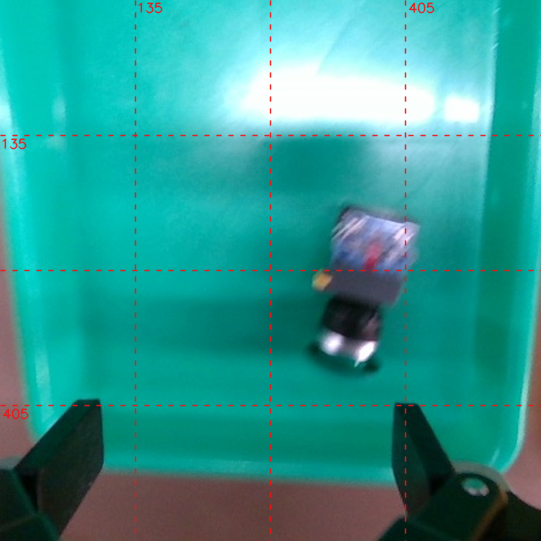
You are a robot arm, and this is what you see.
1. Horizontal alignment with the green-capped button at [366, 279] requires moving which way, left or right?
right
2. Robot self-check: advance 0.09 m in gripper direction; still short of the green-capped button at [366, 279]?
no
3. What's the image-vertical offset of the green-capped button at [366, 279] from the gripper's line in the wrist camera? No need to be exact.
up: 0.03 m
